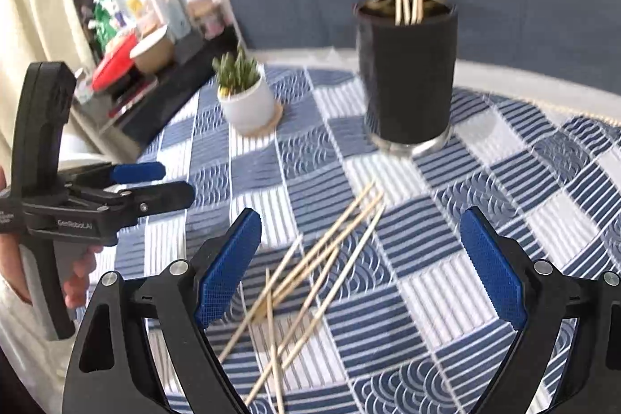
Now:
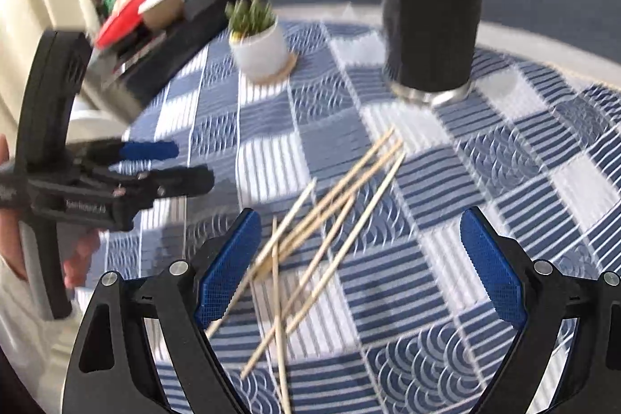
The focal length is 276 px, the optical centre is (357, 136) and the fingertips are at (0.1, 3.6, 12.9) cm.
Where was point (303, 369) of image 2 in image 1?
[298, 399]
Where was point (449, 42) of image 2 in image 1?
[424, 98]
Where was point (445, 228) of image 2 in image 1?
[422, 275]
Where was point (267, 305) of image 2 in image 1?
[264, 344]
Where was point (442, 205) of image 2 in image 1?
[420, 254]
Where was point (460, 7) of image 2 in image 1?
[433, 65]
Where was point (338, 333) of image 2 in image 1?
[327, 369]
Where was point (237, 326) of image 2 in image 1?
[238, 363]
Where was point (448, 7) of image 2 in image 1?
[421, 66]
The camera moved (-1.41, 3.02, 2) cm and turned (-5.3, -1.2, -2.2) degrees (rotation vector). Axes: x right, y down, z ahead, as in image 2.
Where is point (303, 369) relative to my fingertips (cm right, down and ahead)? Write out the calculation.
Match in image 1: (298, 399)
Lens distortion: too large to triangulate
Depth by eye ~ 15.0 cm
Right of the camera ~ -4.1 cm
Down from the camera ~ 17.5 cm
From the fingertips = (right, down, depth) - fingertips = (-4.1, 17.5, 15.0) - (0.1, 3.6, 12.9) = (-4.2, 13.9, 2.1) cm
Would the fingertips close on that exact spot? no
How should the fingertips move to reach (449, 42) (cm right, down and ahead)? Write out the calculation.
Match in image 1: (424, 98)
Lens distortion: too large to triangulate
Depth by eye ~ 24.8 cm
Right of the camera ~ 9.0 cm
Down from the camera ~ -9.2 cm
From the fingertips = (right, down, depth) - fingertips = (9.0, -9.2, 24.8) - (0.1, 3.6, 12.9) = (8.9, -12.8, 11.9) cm
Would the fingertips close on that exact spot? no
